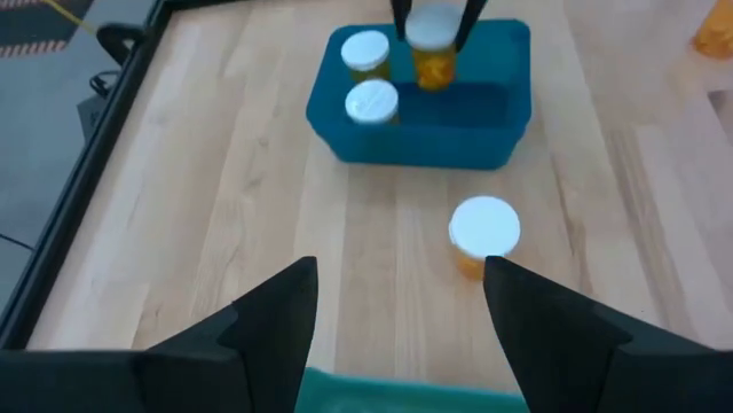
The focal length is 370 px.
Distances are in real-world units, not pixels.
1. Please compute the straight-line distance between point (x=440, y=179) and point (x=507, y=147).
roughly 6.8 cm
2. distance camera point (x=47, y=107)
roughly 193.0 cm
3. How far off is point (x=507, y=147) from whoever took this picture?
roughly 29.6 cm
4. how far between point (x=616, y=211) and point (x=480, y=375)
roughly 17.2 cm
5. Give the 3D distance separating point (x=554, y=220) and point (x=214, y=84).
roughly 41.6 cm
